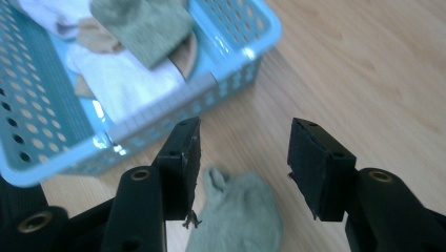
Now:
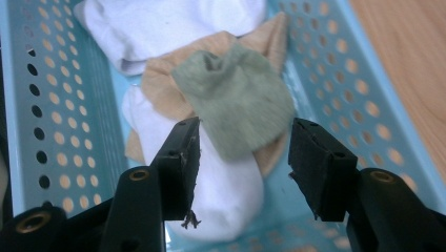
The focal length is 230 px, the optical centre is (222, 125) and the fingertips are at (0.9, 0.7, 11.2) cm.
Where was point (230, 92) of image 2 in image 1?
[140, 17]
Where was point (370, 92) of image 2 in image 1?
out of view
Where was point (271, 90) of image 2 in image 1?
[172, 10]
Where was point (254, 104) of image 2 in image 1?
[158, 19]
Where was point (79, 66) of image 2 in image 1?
[26, 48]
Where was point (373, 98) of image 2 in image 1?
out of view
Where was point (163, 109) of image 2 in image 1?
[96, 48]
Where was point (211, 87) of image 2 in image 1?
[121, 11]
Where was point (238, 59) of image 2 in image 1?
out of view
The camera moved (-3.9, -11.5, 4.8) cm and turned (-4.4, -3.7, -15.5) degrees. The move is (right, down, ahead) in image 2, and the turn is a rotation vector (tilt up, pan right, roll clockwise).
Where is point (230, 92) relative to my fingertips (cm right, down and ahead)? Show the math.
Same point in image 1: (140, 17)
Lens distortion: small
With the camera's turn undone = (140, 17) rotated by (4.4, 3.7, 15.5) degrees = (188, -20)
Disparity in y = -20 - 92 = -112 px
Pixels from centre = -20 - 125 = -145 px
Depth = (focal length × move down - pixels from centre × move ahead) / disparity = (230 × (-11.5) - (-145) × 4.8) / (-112) = (-2645 - (-696)) / (-112) = -1949 / (-112) = 17.4 cm
Right of the camera = (x - centre x) × depth / focal length = (230 - 222) × 17.4 / 230 = 0.6 cm
Down from the camera = (y - centre y) × depth / focal length = (92 - 125) × 17.4 / 230 = -2.5 cm
From the fingertips = (right, down, depth) - fingertips = (0.6, -2.5, 17.4) - (0.9, 0.7, 11.2) = (-0.3, -3.2, 6.2) cm
If I closed now, would that point be between the fingertips? no
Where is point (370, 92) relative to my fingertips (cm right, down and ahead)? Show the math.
Same point in image 1: out of view, so can't triangulate
Depth ≈ 13.4 cm
Right of the camera = (x - centre x) × depth / focal length = (370 - 222) × 13.4 / 230 = 8.6 cm
Down from the camera = (y - centre y) × depth / focal length = (92 - 125) × 13.4 / 230 = -1.9 cm
From the fingertips = (right, down, depth) - fingertips = (8.6, -1.9, 13.4) - (0.9, 0.7, 11.2) = (7.7, -2.6, 2.2) cm
If I closed now, would that point be between the fingertips? no
